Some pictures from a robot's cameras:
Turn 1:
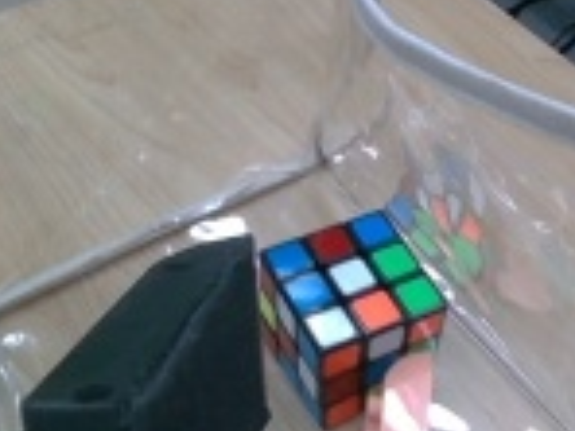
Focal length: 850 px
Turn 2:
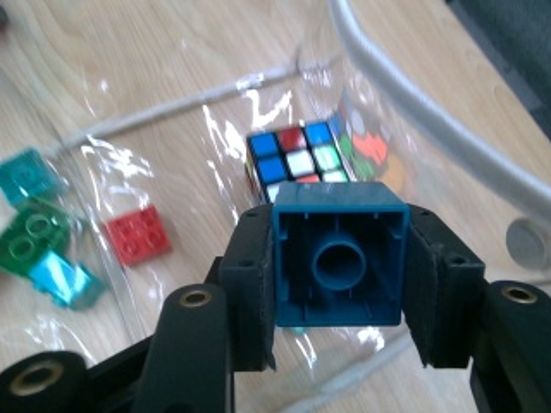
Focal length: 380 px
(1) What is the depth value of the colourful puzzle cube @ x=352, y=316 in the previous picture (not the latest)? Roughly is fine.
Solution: Looks like 0.32 meters.
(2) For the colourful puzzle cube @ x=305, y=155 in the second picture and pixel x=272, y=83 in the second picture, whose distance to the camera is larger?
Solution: pixel x=272, y=83 in the second picture
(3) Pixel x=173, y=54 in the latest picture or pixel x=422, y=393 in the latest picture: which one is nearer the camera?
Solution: It looks like pixel x=422, y=393 in the latest picture is nearer.
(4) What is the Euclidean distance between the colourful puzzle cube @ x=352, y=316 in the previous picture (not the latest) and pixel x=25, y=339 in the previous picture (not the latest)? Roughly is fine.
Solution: Best guess: 0.14 meters.
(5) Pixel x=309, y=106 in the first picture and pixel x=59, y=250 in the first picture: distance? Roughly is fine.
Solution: About 0.15 meters apart.
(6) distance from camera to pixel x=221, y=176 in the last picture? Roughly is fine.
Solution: That's 0.29 meters.
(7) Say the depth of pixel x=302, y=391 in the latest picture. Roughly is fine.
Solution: 0.25 meters.
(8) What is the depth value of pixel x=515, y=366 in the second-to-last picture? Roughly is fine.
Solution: Roughly 0.37 meters from the viewpoint.
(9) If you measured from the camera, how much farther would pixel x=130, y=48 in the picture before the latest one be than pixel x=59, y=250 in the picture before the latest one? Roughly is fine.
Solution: Looks like 0.10 meters.
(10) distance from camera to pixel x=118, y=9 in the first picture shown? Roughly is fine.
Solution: It's about 0.53 meters away.
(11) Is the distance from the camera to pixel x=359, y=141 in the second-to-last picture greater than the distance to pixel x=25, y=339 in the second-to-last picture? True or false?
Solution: True
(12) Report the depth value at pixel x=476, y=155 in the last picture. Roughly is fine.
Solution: That's 0.09 meters.
